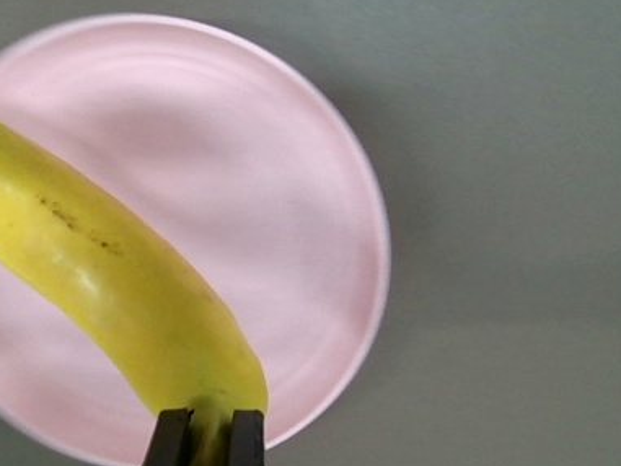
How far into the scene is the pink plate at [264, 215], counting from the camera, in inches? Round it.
11 in
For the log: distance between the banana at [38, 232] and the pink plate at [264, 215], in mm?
120 mm
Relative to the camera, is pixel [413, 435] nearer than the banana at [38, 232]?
no
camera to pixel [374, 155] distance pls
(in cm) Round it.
27 cm
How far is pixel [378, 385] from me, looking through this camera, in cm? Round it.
30 cm
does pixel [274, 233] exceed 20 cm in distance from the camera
yes
